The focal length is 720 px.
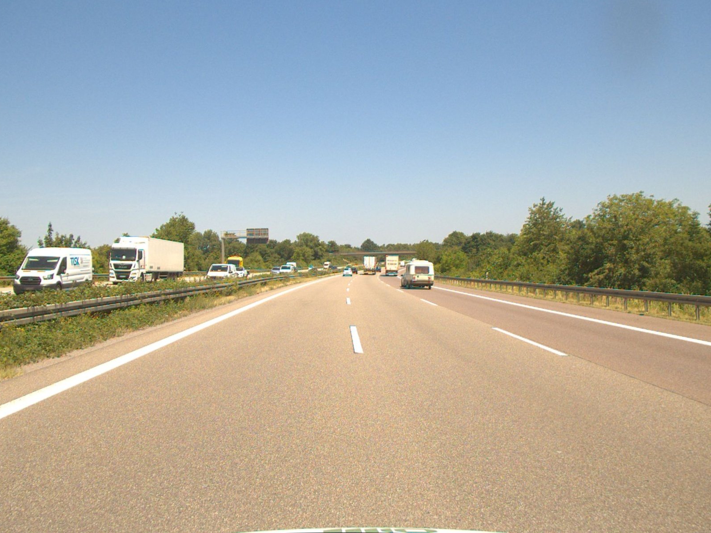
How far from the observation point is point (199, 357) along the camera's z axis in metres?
12.0

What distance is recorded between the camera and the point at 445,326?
19.4 meters

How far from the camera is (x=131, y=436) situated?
6473 mm

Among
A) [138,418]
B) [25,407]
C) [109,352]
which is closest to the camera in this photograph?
[138,418]

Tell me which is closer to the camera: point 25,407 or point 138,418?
point 138,418

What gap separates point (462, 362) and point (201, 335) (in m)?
6.69

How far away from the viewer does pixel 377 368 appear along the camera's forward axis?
1095 centimetres

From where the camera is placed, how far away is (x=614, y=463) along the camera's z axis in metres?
5.78

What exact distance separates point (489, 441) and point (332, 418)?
1.66 m

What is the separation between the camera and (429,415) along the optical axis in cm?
763

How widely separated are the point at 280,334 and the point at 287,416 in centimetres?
915

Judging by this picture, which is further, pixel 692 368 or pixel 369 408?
pixel 692 368

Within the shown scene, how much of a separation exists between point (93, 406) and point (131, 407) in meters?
0.40

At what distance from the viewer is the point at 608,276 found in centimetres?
4267

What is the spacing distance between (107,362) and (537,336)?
9.82m

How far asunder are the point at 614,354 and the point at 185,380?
7.98 m

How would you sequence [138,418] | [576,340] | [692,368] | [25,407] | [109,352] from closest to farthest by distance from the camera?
[138,418] → [25,407] → [692,368] → [109,352] → [576,340]

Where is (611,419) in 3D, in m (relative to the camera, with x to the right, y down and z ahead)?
(2.64, 1.51, 7.48)

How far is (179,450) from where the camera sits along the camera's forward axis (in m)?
5.97

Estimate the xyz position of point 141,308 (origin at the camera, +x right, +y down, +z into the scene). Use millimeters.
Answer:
(-6167, 1165, 20594)

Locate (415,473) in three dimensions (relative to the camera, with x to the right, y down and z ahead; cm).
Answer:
(45, 149, 545)

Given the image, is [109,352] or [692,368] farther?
[109,352]

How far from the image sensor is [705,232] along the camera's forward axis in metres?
31.5
